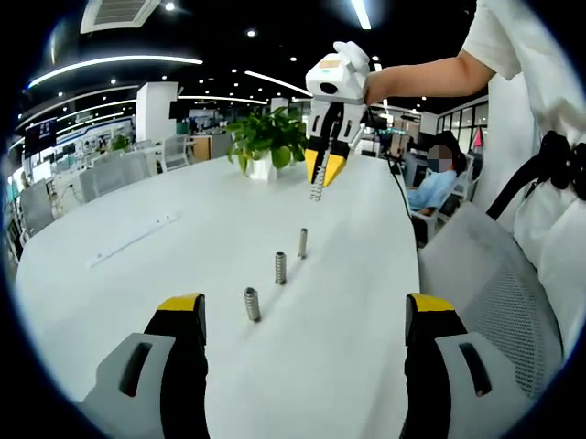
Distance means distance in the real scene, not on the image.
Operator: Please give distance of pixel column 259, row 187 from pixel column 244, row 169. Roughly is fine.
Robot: 12 cm.
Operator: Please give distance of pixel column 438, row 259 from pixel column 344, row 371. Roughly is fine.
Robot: 27 cm.
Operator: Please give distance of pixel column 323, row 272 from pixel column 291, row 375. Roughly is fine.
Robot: 18 cm.
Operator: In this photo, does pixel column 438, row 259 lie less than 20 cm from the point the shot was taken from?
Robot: Nope.
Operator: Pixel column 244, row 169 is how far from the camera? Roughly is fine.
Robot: 74 cm.
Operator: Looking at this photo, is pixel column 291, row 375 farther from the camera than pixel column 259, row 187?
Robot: Nope.
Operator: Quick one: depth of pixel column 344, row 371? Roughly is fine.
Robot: 16 cm.
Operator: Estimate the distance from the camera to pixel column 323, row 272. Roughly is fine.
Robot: 32 cm.
